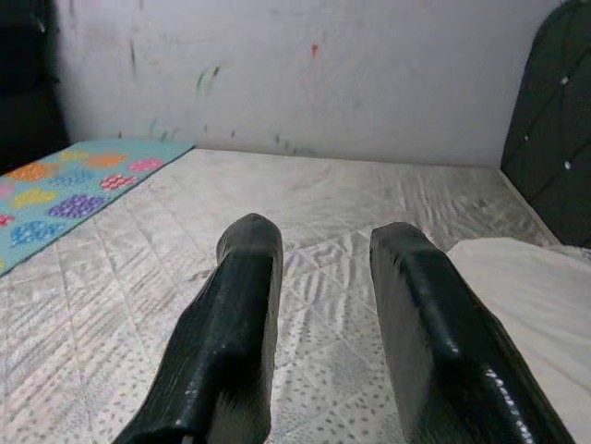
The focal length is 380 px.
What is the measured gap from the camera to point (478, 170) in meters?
1.306

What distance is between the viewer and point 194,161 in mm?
1425

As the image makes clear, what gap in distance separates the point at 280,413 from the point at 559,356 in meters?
0.358

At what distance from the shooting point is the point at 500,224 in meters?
0.994

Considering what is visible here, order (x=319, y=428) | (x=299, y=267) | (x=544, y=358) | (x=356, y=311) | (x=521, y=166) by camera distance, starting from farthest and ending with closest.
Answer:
(x=521, y=166)
(x=299, y=267)
(x=356, y=311)
(x=319, y=428)
(x=544, y=358)

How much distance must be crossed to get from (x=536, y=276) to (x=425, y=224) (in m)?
0.422

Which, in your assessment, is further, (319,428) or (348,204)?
(348,204)

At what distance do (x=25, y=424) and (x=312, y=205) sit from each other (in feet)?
2.542

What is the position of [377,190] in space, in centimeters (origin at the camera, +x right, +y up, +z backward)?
(25.3, 8.5, -118.6)

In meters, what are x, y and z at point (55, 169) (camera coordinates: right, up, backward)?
(-0.854, 0.168, -1.332)

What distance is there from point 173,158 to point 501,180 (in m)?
1.160

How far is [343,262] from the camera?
850 mm

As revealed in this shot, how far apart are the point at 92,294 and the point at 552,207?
1.090 m

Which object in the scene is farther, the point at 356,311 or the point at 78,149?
the point at 78,149

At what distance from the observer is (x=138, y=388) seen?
0.556 meters

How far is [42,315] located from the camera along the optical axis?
0.698 meters

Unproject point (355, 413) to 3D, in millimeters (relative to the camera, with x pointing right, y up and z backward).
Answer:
(83, -275, -528)

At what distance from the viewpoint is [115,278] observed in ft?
2.603

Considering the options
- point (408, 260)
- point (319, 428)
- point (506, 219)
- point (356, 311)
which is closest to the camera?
point (408, 260)

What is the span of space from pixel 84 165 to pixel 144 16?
0.594m

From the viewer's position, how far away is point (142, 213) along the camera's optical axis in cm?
105.4

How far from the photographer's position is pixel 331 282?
0.782 meters

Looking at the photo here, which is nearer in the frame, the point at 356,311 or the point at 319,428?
the point at 319,428
